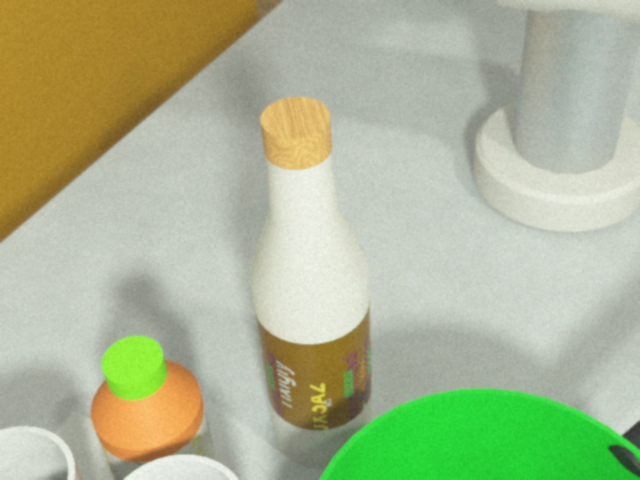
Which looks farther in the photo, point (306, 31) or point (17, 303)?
point (306, 31)

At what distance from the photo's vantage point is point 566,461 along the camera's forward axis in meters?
0.453

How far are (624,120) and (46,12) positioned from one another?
1.762 feet

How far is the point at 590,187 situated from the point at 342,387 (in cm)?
26.8

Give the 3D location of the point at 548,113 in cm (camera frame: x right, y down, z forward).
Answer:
(15.8, -8.7, 61.8)

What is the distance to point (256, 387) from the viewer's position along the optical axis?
56.8 centimetres

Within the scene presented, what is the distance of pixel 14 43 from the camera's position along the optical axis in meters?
0.833

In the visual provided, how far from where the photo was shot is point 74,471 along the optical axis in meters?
0.436

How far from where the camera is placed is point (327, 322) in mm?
434

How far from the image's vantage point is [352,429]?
506mm

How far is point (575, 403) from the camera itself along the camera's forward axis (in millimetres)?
547

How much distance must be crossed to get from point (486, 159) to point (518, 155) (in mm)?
24

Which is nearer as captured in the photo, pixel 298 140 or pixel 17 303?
pixel 298 140

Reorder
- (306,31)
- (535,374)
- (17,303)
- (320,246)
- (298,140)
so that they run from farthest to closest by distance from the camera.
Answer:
(306,31), (17,303), (535,374), (320,246), (298,140)

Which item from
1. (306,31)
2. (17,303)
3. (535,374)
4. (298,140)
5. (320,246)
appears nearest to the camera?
(298,140)

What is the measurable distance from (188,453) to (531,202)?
313 millimetres

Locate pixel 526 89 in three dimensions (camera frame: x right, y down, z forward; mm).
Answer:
(144, -105, 625)

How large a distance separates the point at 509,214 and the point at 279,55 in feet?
0.981

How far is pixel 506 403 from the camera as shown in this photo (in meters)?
0.442

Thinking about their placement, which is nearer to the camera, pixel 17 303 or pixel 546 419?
pixel 546 419

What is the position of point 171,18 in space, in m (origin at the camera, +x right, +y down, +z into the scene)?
(-0.169, -0.253, 1.023)

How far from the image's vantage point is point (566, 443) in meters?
0.444

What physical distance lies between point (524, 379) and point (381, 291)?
11.7 centimetres
